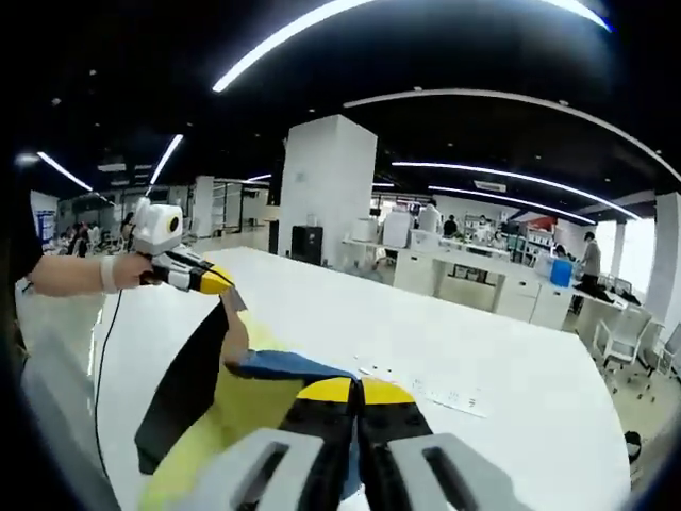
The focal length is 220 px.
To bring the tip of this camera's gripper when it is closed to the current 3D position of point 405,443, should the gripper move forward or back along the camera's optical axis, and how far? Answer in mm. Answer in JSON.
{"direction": "back", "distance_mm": 75}

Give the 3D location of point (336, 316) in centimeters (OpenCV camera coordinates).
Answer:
(-5.2, 14.6, 70.8)

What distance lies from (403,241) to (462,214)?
162.26 inches

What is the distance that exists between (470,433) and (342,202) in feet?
9.527

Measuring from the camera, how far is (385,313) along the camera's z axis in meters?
0.764

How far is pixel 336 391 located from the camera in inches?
3.55

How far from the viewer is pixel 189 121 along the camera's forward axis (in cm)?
224.6

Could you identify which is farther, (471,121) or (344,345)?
(471,121)

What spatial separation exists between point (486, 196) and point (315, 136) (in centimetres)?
475.1

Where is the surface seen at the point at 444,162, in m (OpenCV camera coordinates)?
(1.946, -2.328, 4.099)

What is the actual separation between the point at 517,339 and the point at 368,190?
312.1 cm

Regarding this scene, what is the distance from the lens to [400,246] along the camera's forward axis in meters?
2.395

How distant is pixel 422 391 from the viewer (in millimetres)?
394

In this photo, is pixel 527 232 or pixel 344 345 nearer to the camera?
pixel 344 345

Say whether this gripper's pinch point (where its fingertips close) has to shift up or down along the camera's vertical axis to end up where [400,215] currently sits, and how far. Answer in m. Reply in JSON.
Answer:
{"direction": "up", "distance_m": 0.662}

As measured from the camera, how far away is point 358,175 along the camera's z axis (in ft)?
9.978

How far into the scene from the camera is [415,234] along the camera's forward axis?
229.1cm

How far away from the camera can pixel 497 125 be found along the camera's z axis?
7.012 feet

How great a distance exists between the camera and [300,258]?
9.091 feet

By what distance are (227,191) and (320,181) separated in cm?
399.2

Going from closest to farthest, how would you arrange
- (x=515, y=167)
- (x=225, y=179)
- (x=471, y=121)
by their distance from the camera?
(x=471, y=121), (x=515, y=167), (x=225, y=179)

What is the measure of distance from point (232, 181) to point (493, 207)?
23.433ft

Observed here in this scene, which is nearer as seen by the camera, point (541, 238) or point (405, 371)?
point (405, 371)

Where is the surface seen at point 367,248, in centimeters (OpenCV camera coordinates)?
(20.3, -31.4, 308.8)

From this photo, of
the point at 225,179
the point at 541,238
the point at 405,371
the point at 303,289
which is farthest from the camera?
the point at 225,179

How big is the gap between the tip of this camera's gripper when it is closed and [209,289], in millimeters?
237

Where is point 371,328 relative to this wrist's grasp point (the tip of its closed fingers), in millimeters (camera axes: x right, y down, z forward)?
(45, 115, 525)
